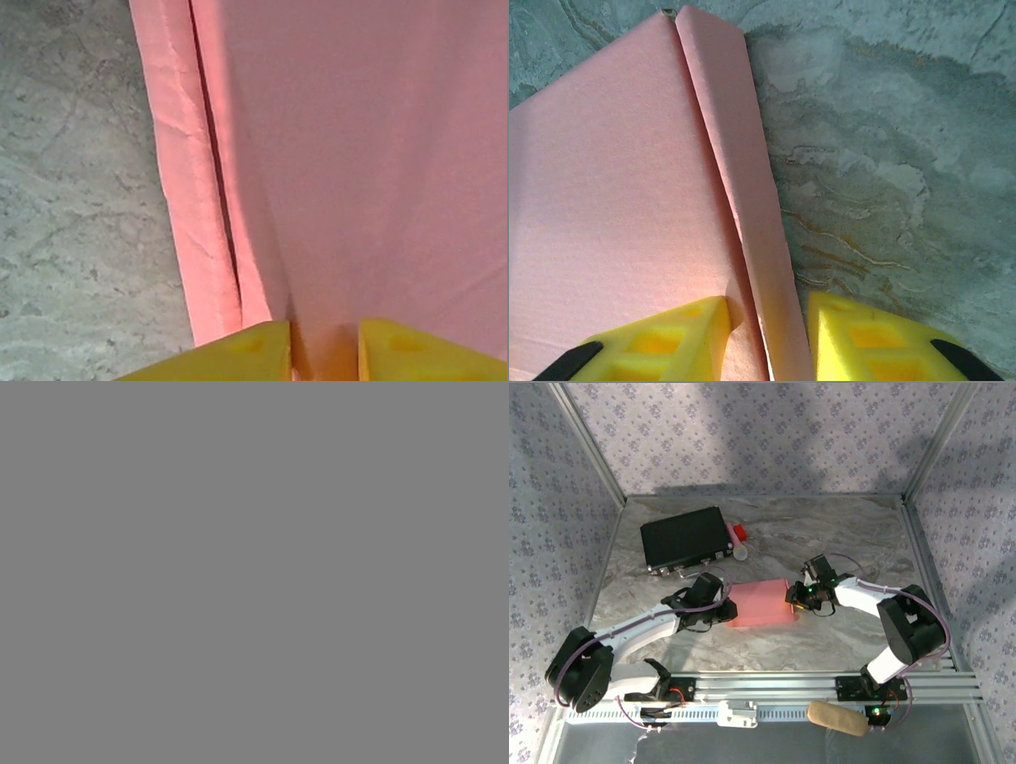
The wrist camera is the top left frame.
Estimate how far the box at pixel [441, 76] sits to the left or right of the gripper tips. right by 1.0 in
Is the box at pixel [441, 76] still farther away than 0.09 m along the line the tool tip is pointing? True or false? false
